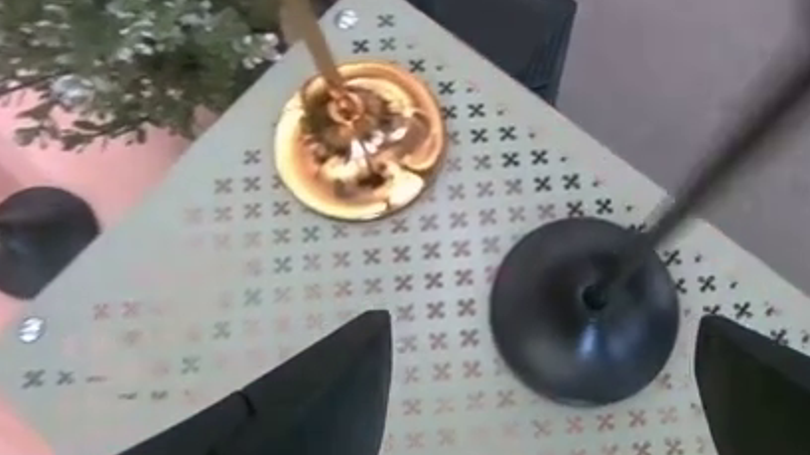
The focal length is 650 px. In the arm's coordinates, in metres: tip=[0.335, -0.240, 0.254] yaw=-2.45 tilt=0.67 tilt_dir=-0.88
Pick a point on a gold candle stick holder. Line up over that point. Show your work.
Gold candle stick holder: at (358, 136)
Going straight down, the gripper lands at: (515, 392)
Error right in the picture ≈ -0.057 m
Error up in the picture ≈ 0.089 m
Picture right, in the arm's axes = (cos(yaw), sin(yaw)) = (cos(-2.45), sin(-2.45)) = (-0.770, -0.638)
Picture up, in the arm's axes = (-sin(yaw), cos(yaw)) = (0.638, -0.770)
Move = error right · picture right + error up · picture up = -0.057 · (-0.770, -0.638) + 0.089 · (0.638, -0.770) = (0.101, -0.032) m
New position = tip + move = (0.335, -0.240) + (0.101, -0.032) = (0.436, -0.272) m
Length of the move = √(0.101² + (-0.032)²) = 0.106 m
Lined up before moving (within 0.02 m)? 0.106 ≥ 0.02, so no
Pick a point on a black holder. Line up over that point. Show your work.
Black holder: at (40, 227)
Going straight down, the gripper lands at: (515, 392)
Error right in the picture ≈ -0.266 m
Error up in the picture ≈ 0.099 m
Picture right, in the arm's axes = (cos(yaw), sin(yaw)) = (cos(-2.45), sin(-2.45)) = (-0.770, -0.638)
Picture up, in the arm's axes = (-sin(yaw), cos(yaw)) = (0.638, -0.770)
Move = error right · picture right + error up · picture up = -0.266 · (-0.770, -0.638) + 0.099 · (0.638, -0.770) = (0.268, 0.093) m
New position = tip + move = (0.335, -0.240) + (0.268, 0.093) = (0.603, -0.147) m
Length of the move = √(0.268² + 0.093²) = 0.284 m
Lined up before moving (within 0.02 m)? 0.284 ≥ 0.02, so no
